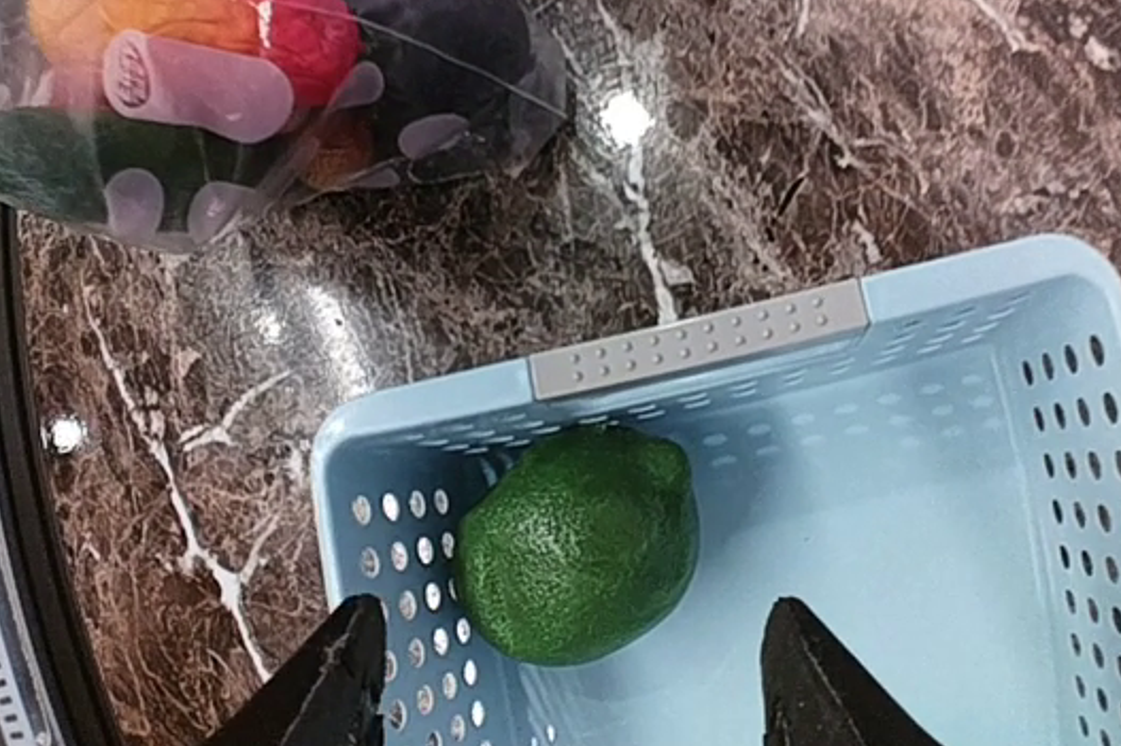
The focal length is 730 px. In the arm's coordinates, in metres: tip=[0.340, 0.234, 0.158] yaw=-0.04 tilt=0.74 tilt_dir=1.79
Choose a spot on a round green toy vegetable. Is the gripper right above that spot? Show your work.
Round green toy vegetable: pixel (579, 551)
Going straight down, the gripper lands at: (656, 557)
Error right in the picture ≈ -0.018 m
Error up in the picture ≈ 0.002 m
Picture right, in the arm's axes = (cos(yaw), sin(yaw)) = (cos(-0.04), sin(-0.04)) = (0.999, -0.040)
Picture up, in the arm's axes = (-sin(yaw), cos(yaw)) = (0.040, 0.999)
Move = error right × picture right + error up × picture up = -0.018 × (0.999, -0.040) + 0.002 × (0.040, 0.999) = (-0.018, 0.003) m
Goal = tip + move = (0.340, 0.234) + (-0.018, 0.003) = (0.322, 0.237) m
Distance to move = √((-0.018)² + 0.003²) = 0.018 m
Lined up (within 0.02 m)? 0.018 < 0.02, so yes
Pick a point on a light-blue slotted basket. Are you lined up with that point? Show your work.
Light-blue slotted basket: pixel (924, 445)
Going straight down, the gripper lands at: (656, 557)
Error right in the picture ≈ 0.083 m
Error up in the picture ≈ 0.024 m
Picture right, in the arm's axes = (cos(yaw), sin(yaw)) = (cos(-0.04), sin(-0.04)) = (0.999, -0.040)
Picture up, in the arm's axes = (-sin(yaw), cos(yaw)) = (0.040, 0.999)
Move = error right × picture right + error up × picture up = 0.083 × (0.999, -0.040) + 0.024 × (0.040, 0.999) = (0.084, 0.021) m
Goal = tip + move = (0.340, 0.234) + (0.084, 0.021) = (0.424, 0.255) m
Distance to move = √(0.084² + 0.021²) = 0.087 m
Lined up (within 0.02 m)? 0.087 ≥ 0.02, so no
